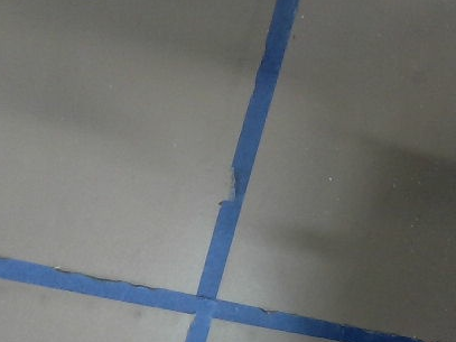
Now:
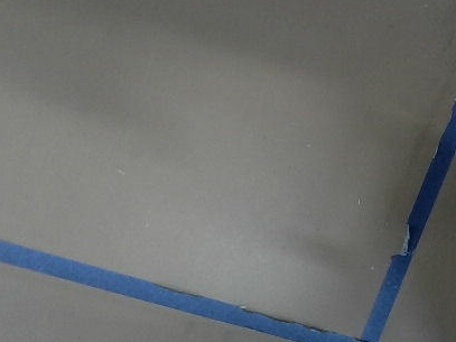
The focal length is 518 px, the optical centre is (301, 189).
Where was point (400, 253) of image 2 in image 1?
[228, 200]
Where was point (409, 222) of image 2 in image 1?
[234, 165]
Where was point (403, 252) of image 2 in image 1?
[232, 198]
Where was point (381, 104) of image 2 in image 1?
[186, 38]
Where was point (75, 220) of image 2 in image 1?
out of view
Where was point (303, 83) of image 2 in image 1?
[95, 18]
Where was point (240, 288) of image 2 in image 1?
[52, 247]
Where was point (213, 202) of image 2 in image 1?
[9, 153]
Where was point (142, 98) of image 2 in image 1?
out of view
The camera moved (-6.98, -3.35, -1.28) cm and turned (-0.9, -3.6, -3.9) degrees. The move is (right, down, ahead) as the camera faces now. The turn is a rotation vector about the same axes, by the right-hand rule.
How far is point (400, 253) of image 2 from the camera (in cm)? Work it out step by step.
Match in image 1: (228, 200)
Lens distortion: small
Corrected for the turn = (228, 200) rotated by (0.9, 3.6, 3.9) degrees = (261, 188)
Parallax in x = 261 - 400 = -139 px
Pixels from centre = 261 - 301 = -40 px
Depth = (focal length * move right - pixels from centre * move ahead) / parallax = (518 * (-6.98) - (-40) * (-1.28)) / (-139) = (-3615.64 - 51.2) / (-139) = -3666.84 / (-139) = 26.4 cm
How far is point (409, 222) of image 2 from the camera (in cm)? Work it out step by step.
Match in image 1: (234, 165)
Lens distortion: small
Corrected for the turn = (234, 165) rotated by (0.9, 3.6, 3.9) degrees = (269, 154)
Parallax in x = 269 - 409 = -140 px
Pixels from centre = 269 - 301 = -32 px
Depth = (focal length * move right - pixels from centre * move ahead) / parallax = (518 * (-6.98) - (-32) * (-1.28)) / (-140) = (-3615.64 - 40.96) / (-140) = -3656.6 / (-140) = 26.1 cm
